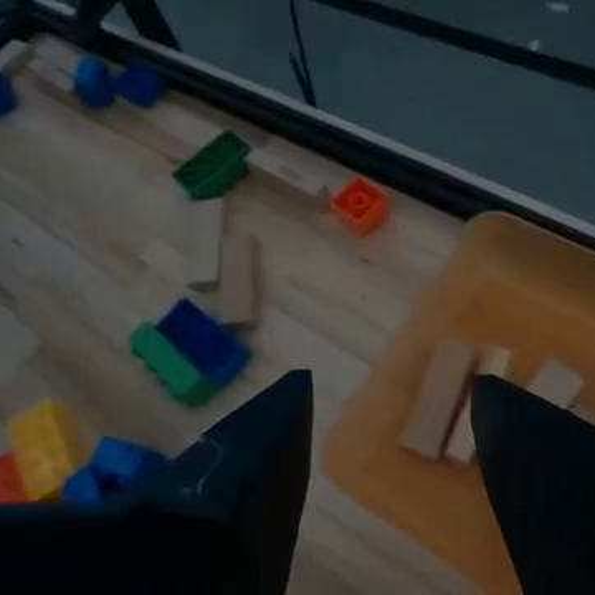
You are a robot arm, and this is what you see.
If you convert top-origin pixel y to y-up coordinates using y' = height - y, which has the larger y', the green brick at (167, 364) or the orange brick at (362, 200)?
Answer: The orange brick.
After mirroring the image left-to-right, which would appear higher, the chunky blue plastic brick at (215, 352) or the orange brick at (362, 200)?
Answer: The orange brick.
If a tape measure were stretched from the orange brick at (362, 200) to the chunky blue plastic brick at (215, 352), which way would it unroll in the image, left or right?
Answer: Left.
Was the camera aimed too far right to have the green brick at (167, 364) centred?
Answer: Yes.
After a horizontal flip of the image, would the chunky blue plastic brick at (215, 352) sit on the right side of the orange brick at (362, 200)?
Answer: Yes.
